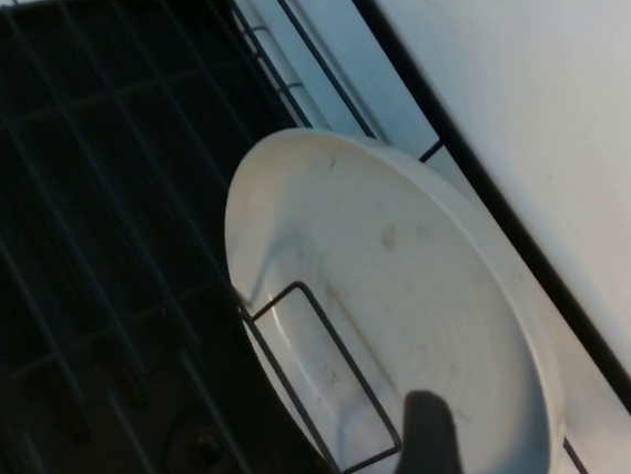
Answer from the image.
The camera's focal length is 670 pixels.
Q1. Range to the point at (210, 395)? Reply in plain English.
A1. Looking through the camera, the point at (210, 395) is about 36.7 cm away.

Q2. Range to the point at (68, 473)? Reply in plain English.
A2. Looking through the camera, the point at (68, 473) is about 32.7 cm away.

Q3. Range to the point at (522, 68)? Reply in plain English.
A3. Looking through the camera, the point at (522, 68) is about 33.3 cm away.

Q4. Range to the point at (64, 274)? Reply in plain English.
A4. Looking through the camera, the point at (64, 274) is about 36.6 cm away.

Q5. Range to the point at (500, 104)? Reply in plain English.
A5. Looking through the camera, the point at (500, 104) is about 34.9 cm away.

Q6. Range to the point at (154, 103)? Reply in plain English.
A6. Looking through the camera, the point at (154, 103) is about 43.4 cm away.

